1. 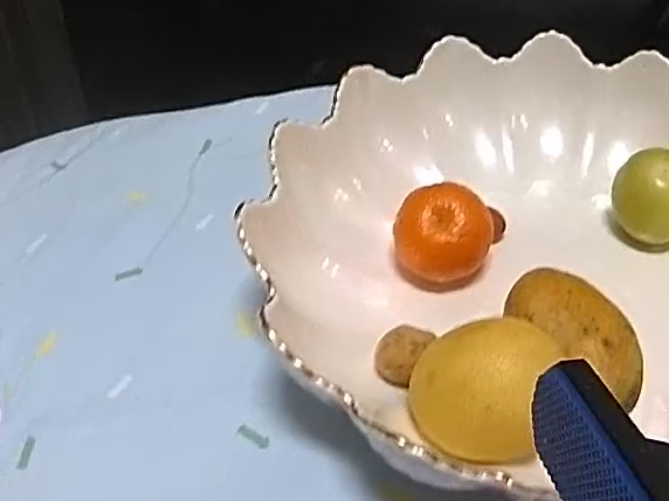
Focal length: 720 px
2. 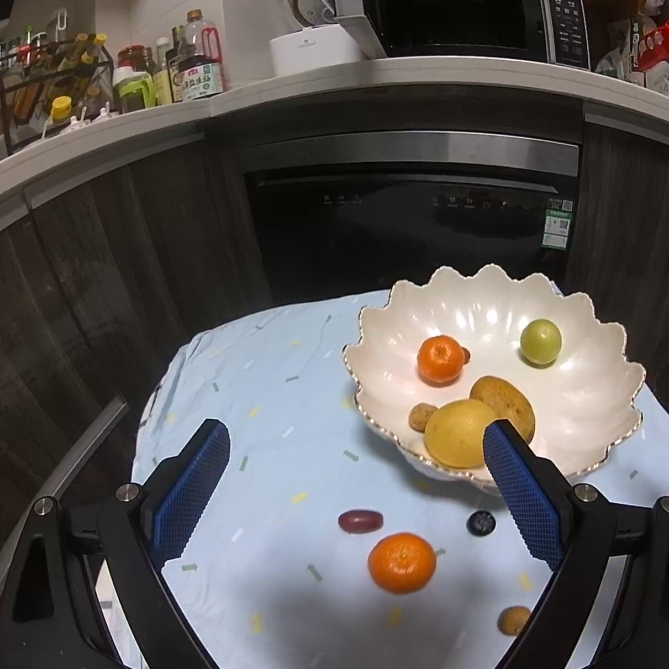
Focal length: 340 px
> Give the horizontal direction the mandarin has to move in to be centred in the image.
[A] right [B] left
[B]
